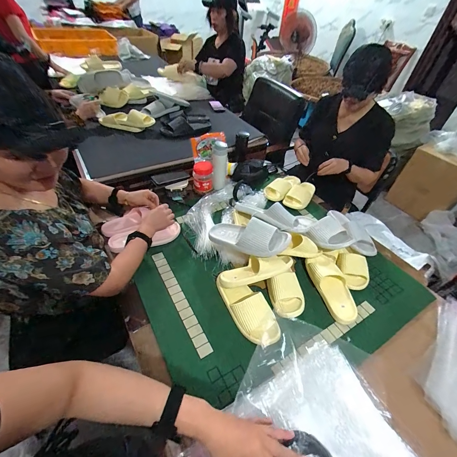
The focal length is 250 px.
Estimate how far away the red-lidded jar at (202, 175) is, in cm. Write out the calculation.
Edge pixels: (202, 160), (202, 194)
Real size across the view: about 15.5 cm
Size in pixels = 194 - 160 = 34 px
Depth = focal length * real size / size in pixels = 250 * 15.5 / 34 = 114.0 cm
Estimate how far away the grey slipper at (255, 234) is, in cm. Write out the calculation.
Edge pixels: (217, 224), (285, 249)
Real size across the view: about 25.1 cm
Size in pixels = sqrt((285 - 217)^2 + (249 - 224)^2) = 72 px
Depth = focal length * real size / size in pixels = 250 * 25.1 / 72 = 87.2 cm
